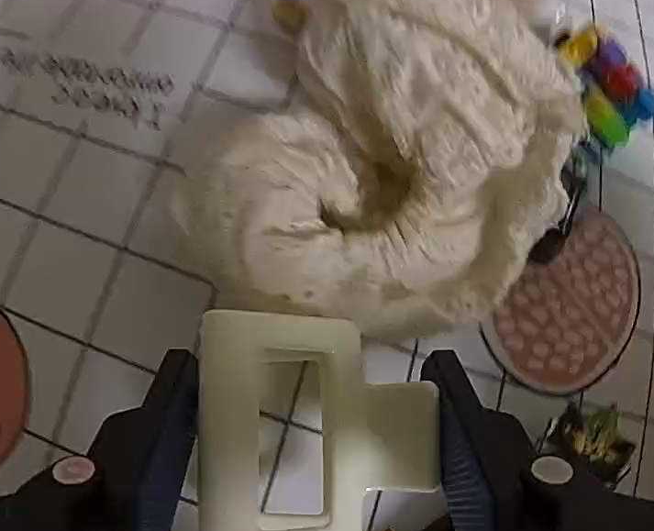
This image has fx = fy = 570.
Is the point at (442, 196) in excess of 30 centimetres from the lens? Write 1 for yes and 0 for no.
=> 0
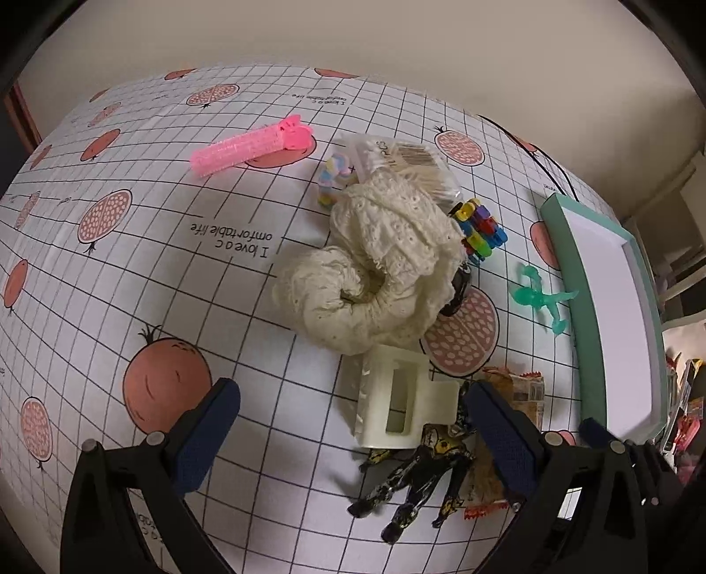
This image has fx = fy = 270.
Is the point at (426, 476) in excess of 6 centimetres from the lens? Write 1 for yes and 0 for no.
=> 1
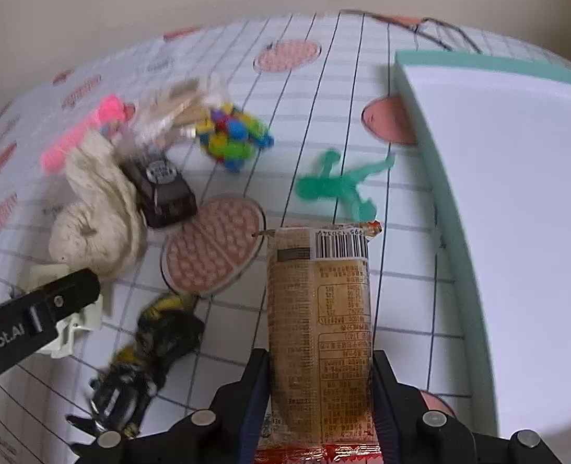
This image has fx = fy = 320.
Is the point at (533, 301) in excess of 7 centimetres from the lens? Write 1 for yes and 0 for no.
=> 1
